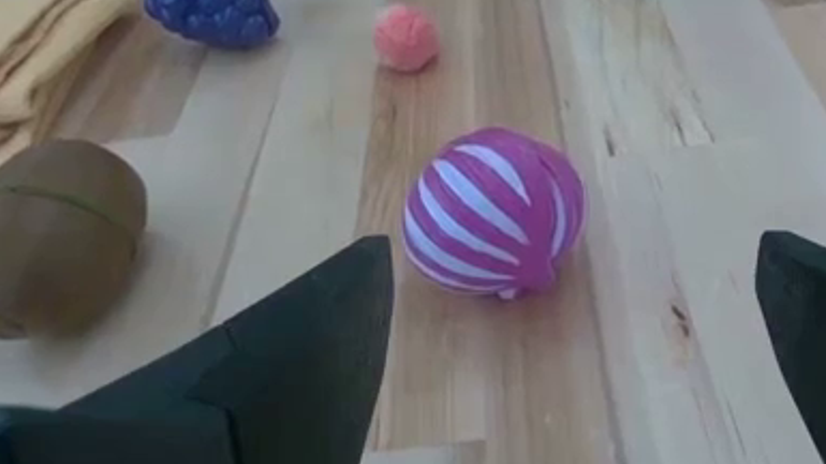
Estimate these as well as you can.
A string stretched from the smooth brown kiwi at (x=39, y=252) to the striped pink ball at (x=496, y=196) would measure 0.137 m.
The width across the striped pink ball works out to 0.046 m.
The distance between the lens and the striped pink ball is 0.187 m.
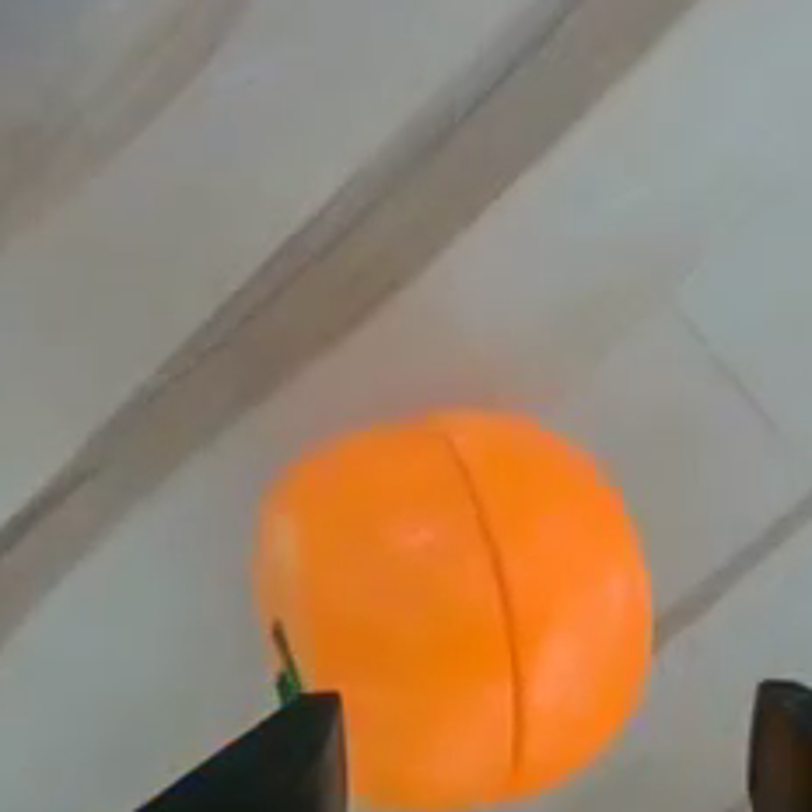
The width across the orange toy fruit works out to 0.045 m.
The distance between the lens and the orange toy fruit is 0.127 m.
